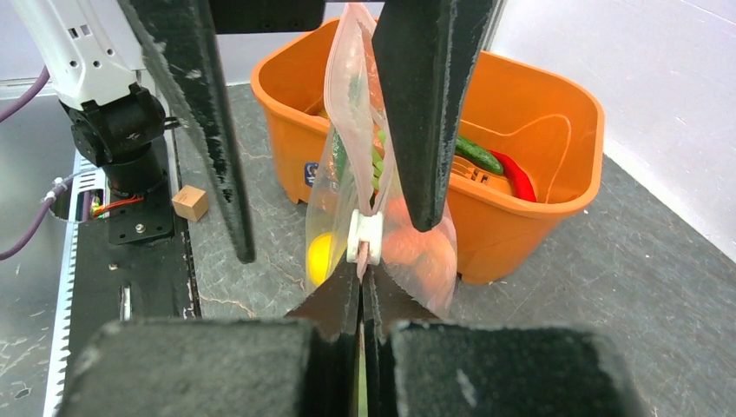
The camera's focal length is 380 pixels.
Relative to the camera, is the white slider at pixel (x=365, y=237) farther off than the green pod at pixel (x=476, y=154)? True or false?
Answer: false
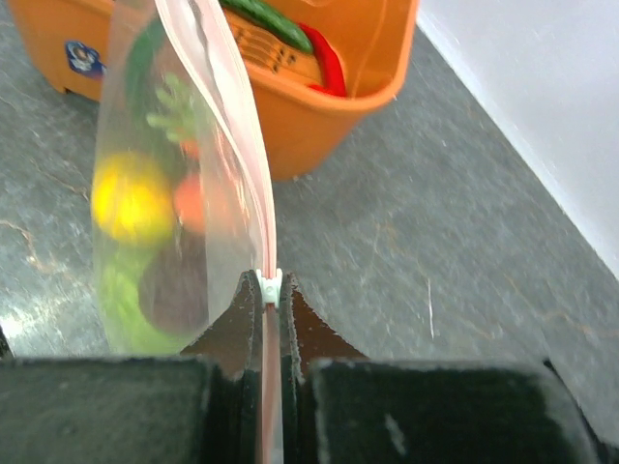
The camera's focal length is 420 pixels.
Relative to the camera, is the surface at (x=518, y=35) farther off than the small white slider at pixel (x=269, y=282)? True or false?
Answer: true
